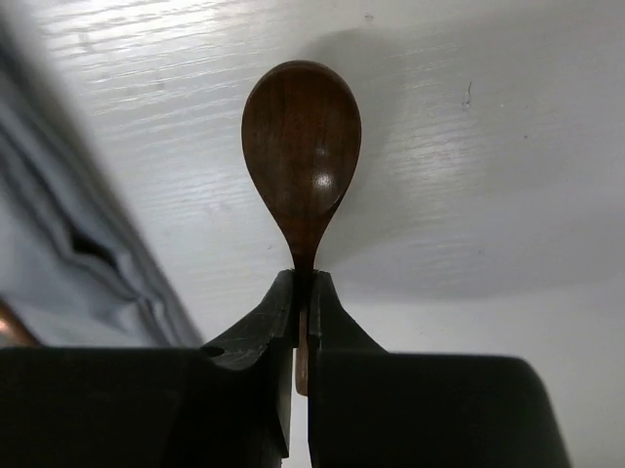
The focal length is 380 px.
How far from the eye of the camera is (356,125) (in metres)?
0.096

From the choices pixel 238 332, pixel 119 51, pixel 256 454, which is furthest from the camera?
pixel 119 51

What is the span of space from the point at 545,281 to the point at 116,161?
0.565ft

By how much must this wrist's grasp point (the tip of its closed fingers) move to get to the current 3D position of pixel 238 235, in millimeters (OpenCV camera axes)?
(-26, -17, 0)

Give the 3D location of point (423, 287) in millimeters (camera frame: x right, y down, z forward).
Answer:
(43, 24, 162)

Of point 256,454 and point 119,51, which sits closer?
point 256,454

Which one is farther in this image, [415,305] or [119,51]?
[415,305]

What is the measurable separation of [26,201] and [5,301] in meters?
0.086

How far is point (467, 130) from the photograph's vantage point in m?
0.121

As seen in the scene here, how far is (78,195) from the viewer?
134 mm

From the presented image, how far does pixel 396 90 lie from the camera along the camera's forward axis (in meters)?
0.115

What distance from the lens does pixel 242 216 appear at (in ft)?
0.473

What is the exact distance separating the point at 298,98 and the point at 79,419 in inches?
3.10

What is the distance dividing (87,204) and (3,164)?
2.8 cm

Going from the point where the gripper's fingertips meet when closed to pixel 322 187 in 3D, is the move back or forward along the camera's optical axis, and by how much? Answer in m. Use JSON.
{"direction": "back", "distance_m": 0.044}

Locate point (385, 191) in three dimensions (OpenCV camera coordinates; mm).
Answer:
(23, -14, 135)

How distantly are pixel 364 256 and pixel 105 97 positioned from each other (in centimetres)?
10.6

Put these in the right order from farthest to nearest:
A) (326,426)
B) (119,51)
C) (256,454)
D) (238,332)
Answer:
(119,51) > (238,332) > (256,454) > (326,426)

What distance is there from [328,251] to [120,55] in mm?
95

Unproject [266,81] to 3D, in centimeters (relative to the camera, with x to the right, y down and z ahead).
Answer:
(-1.3, -3.6, 9.1)

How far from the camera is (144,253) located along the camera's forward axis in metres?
0.157

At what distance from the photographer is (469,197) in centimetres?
13.6

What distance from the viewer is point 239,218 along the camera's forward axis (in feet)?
0.476

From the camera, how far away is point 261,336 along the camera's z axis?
0.084 metres

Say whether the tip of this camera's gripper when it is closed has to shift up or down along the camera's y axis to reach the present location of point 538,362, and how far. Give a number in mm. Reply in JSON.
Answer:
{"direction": "down", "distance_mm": 47}

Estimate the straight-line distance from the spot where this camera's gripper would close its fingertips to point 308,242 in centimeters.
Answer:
3.4

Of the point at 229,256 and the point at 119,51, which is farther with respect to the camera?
the point at 229,256
